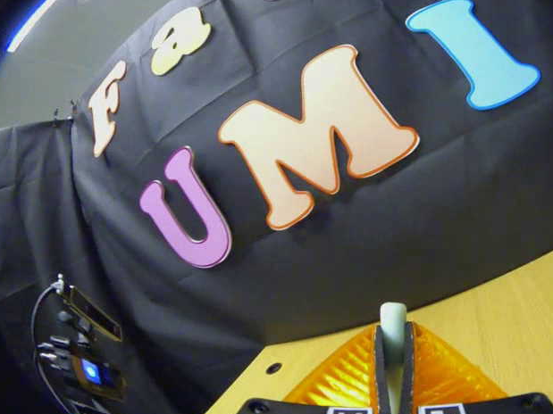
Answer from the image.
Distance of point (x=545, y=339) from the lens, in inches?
Around 7.8 in.
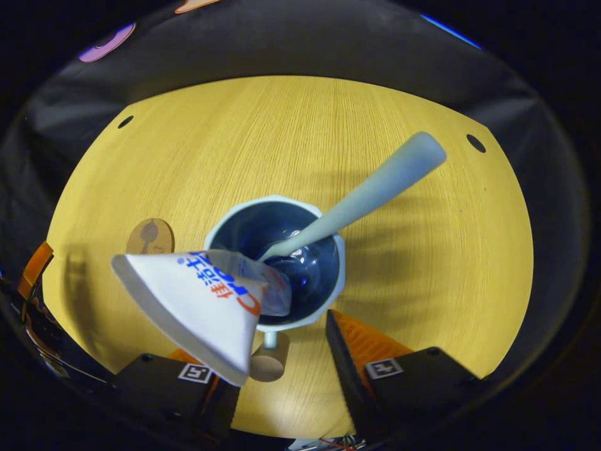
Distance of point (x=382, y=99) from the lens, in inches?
Around 10.5 in.
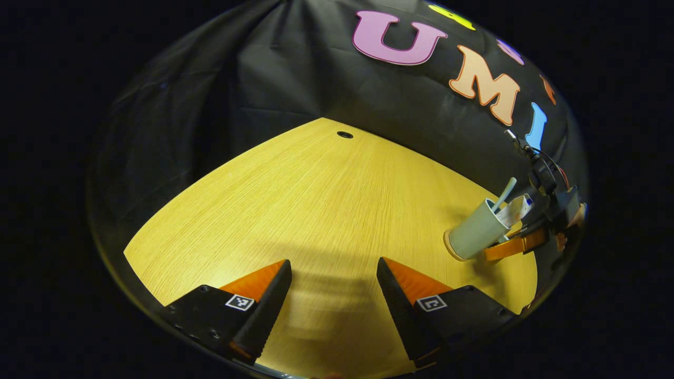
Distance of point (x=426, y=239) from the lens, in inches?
Around 9.9 in.
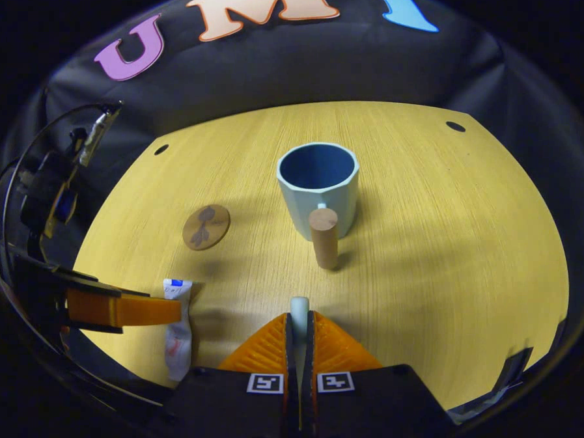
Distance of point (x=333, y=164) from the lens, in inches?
Around 7.9 in.
